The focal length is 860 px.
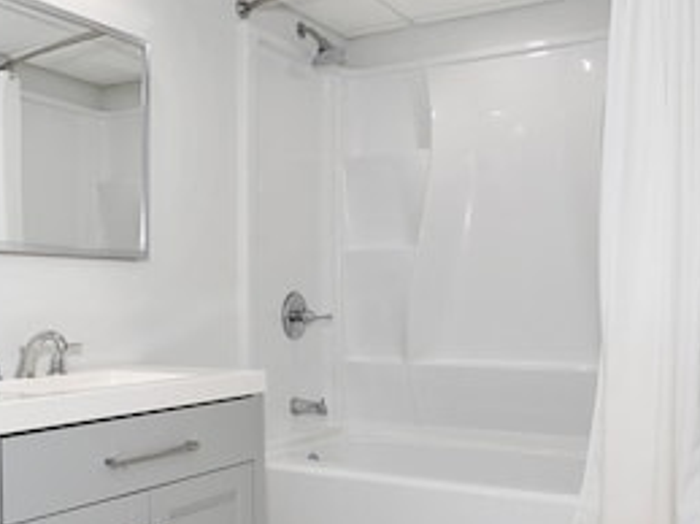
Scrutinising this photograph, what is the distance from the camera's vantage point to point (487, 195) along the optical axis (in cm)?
342

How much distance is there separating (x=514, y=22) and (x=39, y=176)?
1971mm

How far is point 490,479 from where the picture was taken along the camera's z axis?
3188 mm

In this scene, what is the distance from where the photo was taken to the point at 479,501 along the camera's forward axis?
248 centimetres

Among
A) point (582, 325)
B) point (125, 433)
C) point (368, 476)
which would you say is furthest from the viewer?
point (582, 325)

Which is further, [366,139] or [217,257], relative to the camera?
[366,139]

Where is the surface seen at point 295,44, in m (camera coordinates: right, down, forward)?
(-0.22, -0.82, 3.33)

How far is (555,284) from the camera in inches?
129

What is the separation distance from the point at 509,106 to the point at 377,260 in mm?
775

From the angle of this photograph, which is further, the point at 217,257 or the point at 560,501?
the point at 217,257

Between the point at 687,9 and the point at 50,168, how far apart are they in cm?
164

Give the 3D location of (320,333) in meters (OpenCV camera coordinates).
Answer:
(-0.13, 0.30, 3.50)

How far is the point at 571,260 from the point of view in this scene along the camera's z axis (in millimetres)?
3255

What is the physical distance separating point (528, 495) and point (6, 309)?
4.89 ft

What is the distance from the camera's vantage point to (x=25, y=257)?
83.2 inches

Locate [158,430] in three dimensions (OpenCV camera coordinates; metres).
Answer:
(-0.42, 0.37, 1.83)

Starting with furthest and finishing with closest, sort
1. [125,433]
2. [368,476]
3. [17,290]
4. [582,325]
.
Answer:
[582,325]
[368,476]
[17,290]
[125,433]

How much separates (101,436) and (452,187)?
2096 mm

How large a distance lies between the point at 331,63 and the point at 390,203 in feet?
2.00

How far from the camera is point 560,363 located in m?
3.25

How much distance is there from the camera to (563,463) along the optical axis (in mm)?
3114

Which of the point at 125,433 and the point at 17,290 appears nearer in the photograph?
the point at 125,433

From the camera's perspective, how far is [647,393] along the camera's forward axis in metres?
2.19
